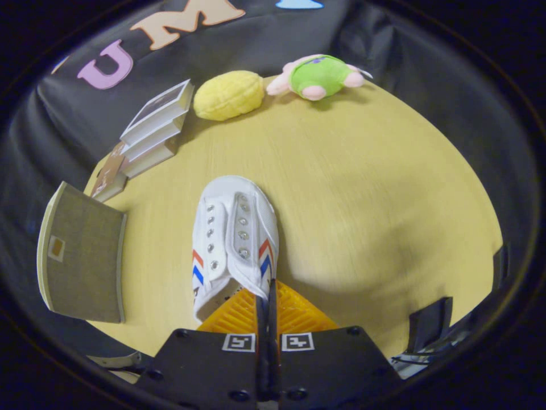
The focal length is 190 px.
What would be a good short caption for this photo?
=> Gripper at a white shoe on a table
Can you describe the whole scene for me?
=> A wide-angle view looks past a black and orange gripper at a white shoe with red and blue stripes, lying on a light wooden table. Around the table's edge are a grey fabric box, some box-like or book-like items, a yellow rounded plush-like object and a pink and green soft toy. Dark fabric hangs behind the table, with colourful letters including a U and an M.
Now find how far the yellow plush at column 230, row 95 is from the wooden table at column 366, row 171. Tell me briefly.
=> Somewhere around 29.3 centimeters.
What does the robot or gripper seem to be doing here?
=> Handling a shoe
